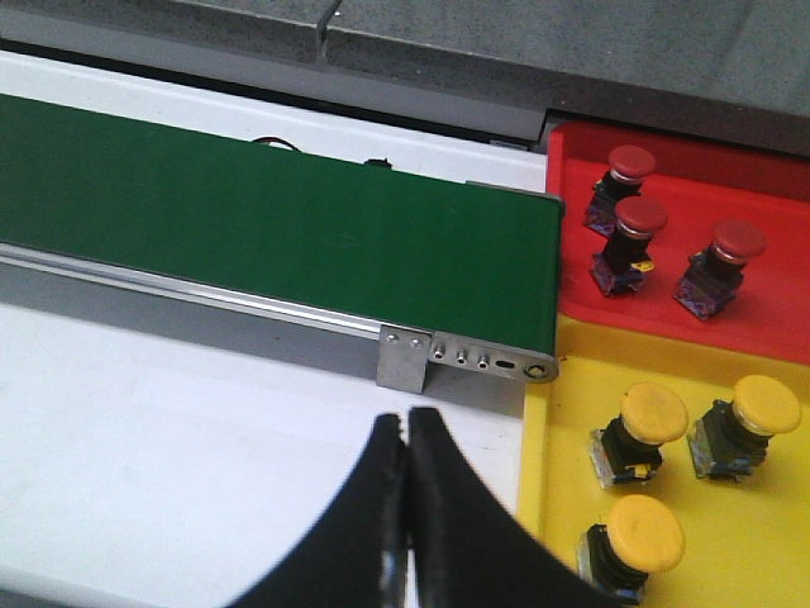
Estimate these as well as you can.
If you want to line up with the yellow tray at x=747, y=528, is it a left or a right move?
Looks like right.
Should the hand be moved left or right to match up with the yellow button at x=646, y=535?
Looks like right.
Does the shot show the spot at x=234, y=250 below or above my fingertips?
The spot at x=234, y=250 appears above the fingertips in the shot.
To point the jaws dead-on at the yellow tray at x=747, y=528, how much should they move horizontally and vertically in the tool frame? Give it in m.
It's 0.212 meters right and 0.207 meters down.
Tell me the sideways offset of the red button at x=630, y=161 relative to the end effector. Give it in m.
About 0.179 meters right.
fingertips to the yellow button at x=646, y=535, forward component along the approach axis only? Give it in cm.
Approximately 15.0 centimeters.
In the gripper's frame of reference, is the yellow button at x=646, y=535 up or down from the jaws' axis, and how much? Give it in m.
It's 0.151 meters down in the gripper's frame.
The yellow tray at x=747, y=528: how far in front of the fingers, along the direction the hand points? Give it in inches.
Approximately 8.6 inches.
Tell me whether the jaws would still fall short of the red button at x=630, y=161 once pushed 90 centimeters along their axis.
No.
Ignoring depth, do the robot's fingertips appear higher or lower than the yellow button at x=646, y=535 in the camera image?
The robot's fingertips are higher in the camera image.
